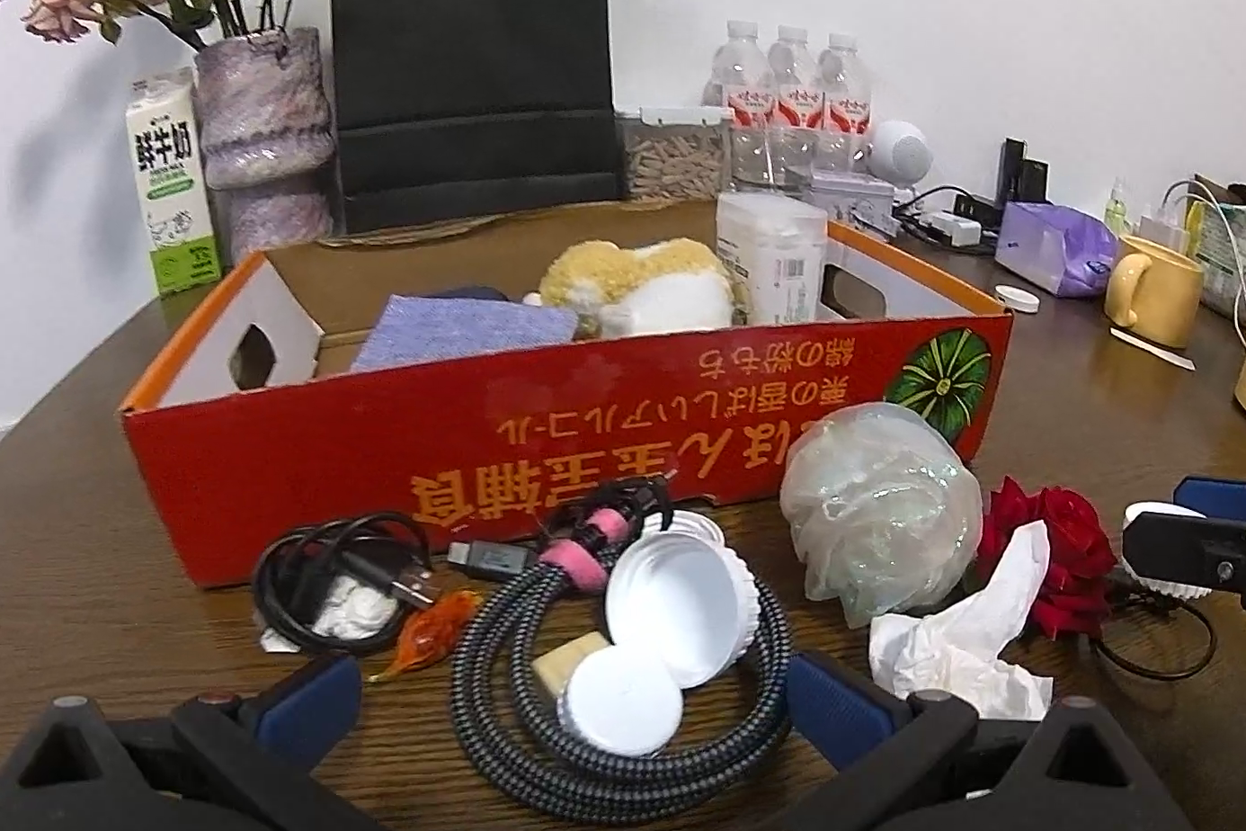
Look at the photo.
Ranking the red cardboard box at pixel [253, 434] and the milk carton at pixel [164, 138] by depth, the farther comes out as the milk carton.
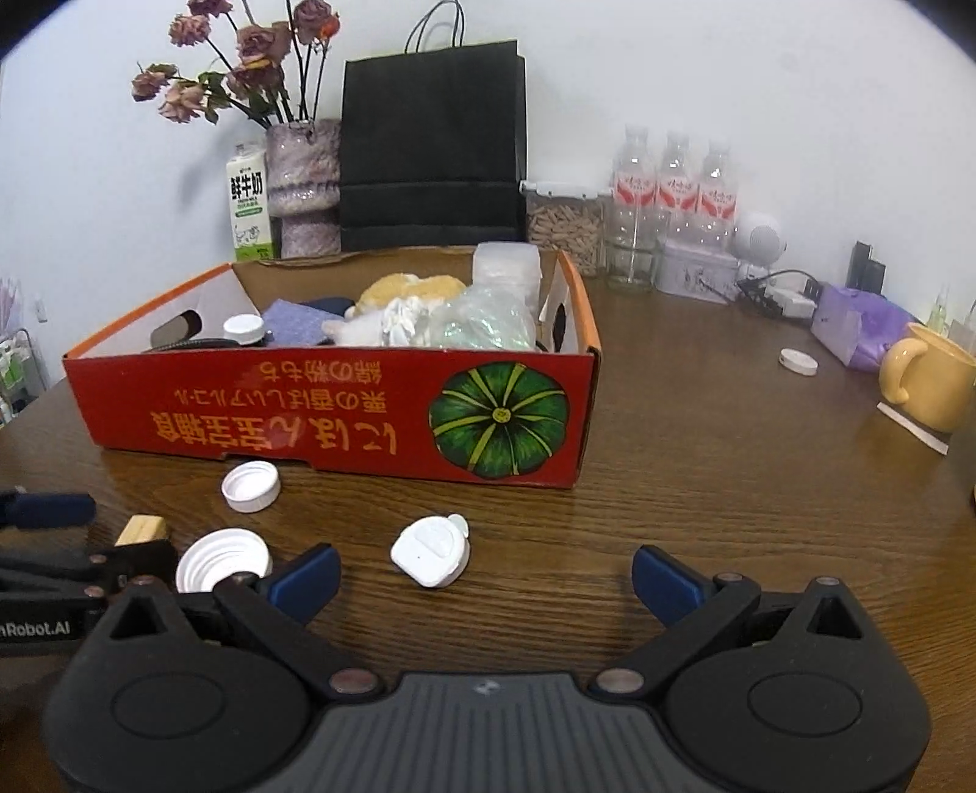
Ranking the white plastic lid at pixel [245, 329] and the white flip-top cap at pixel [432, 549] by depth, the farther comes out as the white plastic lid.
